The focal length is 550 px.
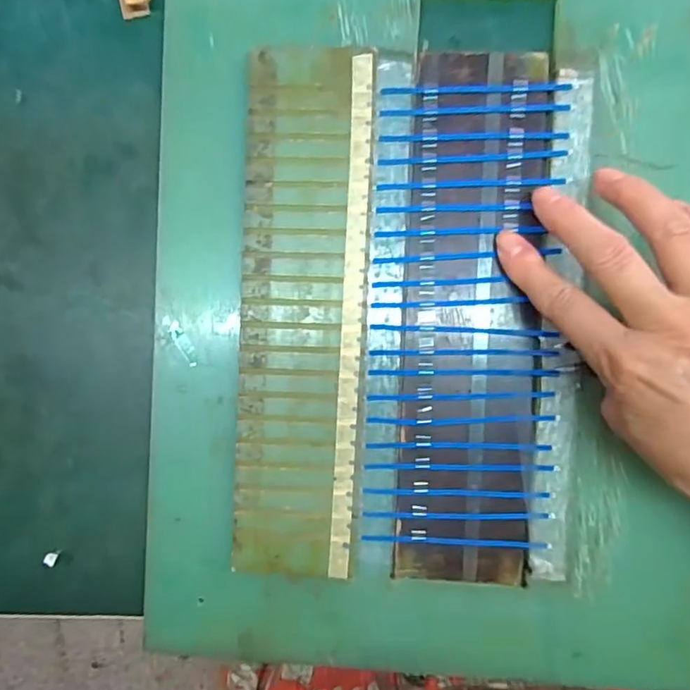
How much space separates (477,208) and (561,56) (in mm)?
86

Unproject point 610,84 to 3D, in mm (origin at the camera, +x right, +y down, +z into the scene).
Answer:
(129, -127, 293)

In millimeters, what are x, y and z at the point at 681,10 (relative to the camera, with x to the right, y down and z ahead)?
(161, -161, 293)

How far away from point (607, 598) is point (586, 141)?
231 millimetres

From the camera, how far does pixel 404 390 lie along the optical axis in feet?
0.944

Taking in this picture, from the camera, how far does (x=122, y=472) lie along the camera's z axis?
285mm

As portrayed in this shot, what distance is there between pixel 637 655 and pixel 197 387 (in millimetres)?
265

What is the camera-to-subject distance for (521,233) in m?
0.290

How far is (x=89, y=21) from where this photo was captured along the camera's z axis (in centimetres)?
28.8

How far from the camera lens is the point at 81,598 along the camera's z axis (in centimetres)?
28.3

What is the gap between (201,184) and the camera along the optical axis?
0.286 m

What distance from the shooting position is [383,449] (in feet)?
0.939

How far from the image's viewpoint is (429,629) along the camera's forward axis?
284 mm

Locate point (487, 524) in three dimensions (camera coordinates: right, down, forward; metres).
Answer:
(0.072, 0.094, 0.287)

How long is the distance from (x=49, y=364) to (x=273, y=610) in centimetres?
17.9

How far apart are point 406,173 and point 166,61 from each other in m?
0.138

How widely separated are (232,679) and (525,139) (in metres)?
0.392

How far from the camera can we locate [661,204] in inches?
9.84
